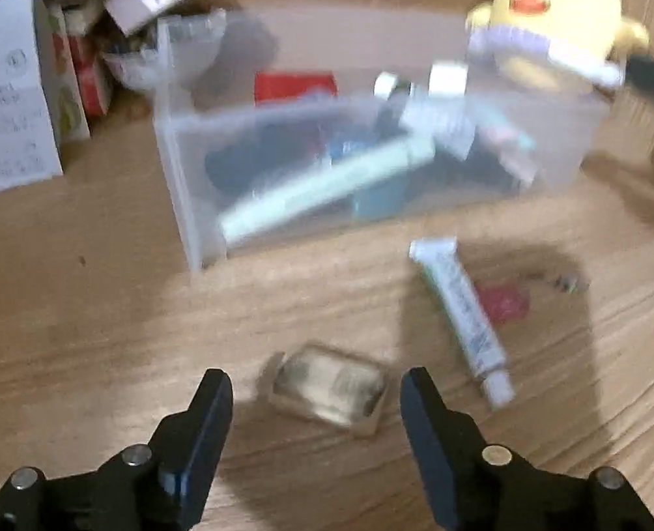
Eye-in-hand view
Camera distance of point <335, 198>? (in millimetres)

Roughly 183 mm

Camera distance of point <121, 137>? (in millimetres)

Roughly 258 mm

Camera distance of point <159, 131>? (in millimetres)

Roughly 122 mm

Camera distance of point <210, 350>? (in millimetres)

Roughly 154 mm

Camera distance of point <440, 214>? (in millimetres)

Roughly 218 mm

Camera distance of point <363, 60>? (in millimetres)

Roughly 289 mm

